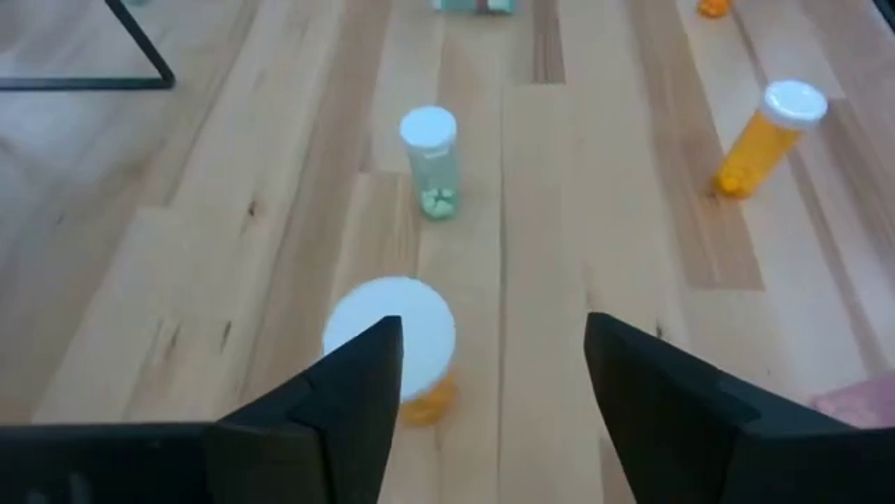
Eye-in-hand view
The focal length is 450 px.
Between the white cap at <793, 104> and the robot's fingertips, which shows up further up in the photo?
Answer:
the white cap at <793, 104>
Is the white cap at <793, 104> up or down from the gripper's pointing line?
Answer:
up
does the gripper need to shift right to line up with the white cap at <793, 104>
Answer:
yes
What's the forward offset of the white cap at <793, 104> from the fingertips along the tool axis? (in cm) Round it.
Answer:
12
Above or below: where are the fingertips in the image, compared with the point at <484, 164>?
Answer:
below
